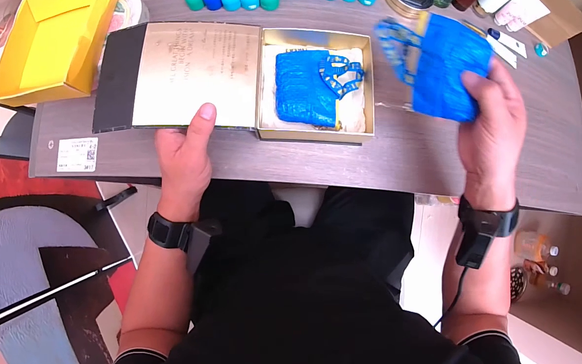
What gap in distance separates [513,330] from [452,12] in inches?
31.73

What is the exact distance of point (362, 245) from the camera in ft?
1.509

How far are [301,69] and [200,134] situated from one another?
14.9 centimetres

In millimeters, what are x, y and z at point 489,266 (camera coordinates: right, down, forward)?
(238, 91, 294)

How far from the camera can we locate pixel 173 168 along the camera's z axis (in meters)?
0.295

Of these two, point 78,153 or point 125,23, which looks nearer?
point 125,23

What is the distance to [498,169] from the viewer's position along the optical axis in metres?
0.237

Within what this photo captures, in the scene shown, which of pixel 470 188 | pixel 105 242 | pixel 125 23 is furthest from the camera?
pixel 105 242

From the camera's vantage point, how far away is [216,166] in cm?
37.1

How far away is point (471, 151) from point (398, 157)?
5.06 inches

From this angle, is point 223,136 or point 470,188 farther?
point 223,136

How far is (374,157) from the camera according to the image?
1.254 feet

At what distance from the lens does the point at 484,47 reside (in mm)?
208

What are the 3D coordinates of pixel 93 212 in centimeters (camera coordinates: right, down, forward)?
(-67.3, 8.7, 87.5)

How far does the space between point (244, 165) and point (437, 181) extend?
10.11 inches

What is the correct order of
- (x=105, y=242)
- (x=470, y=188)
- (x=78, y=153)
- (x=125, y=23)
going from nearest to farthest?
1. (x=470, y=188)
2. (x=125, y=23)
3. (x=78, y=153)
4. (x=105, y=242)

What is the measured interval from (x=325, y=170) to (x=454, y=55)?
213mm

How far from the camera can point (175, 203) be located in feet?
1.017

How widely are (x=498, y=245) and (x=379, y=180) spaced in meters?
0.172

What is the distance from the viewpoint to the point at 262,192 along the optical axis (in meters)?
0.600

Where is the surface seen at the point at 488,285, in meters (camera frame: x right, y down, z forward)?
(0.245, 0.117, 0.298)

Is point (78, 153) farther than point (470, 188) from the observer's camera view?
Yes

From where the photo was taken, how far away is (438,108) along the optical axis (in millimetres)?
258
